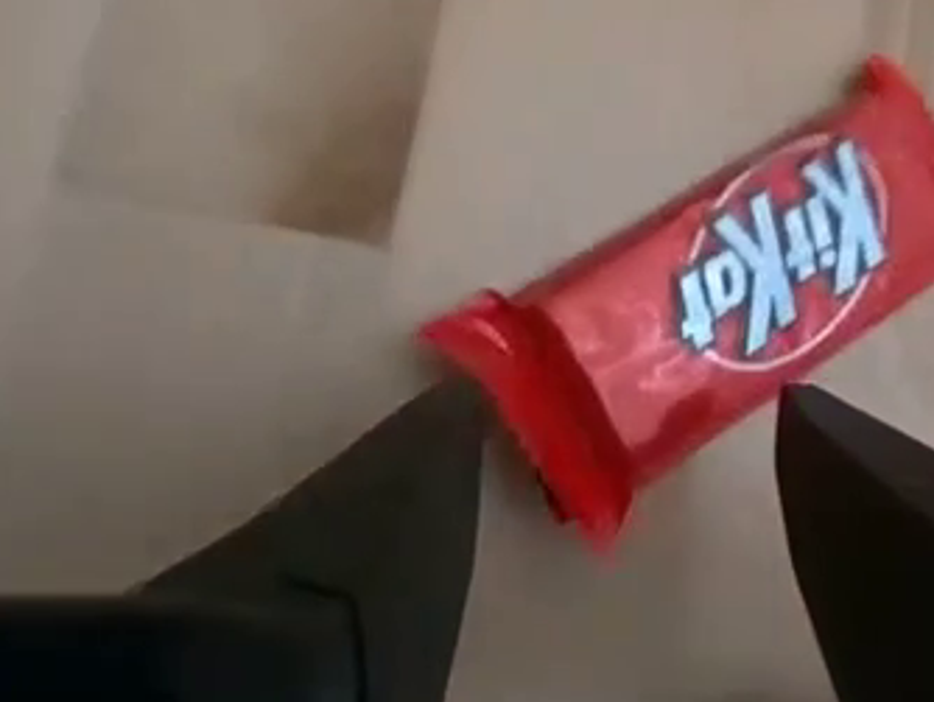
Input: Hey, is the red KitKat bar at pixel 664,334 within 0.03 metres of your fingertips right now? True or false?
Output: true
